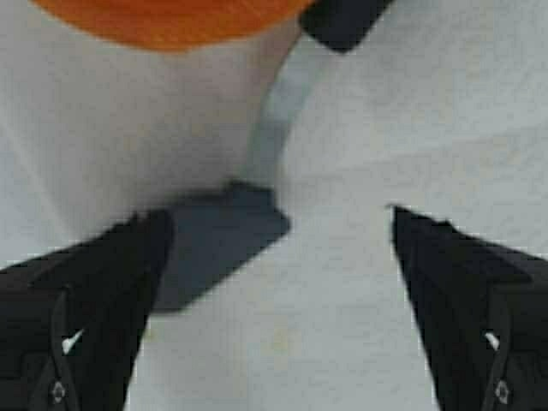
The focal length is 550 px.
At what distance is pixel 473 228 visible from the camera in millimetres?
253

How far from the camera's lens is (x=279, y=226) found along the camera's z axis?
0.27 meters

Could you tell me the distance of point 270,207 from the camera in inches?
10.65
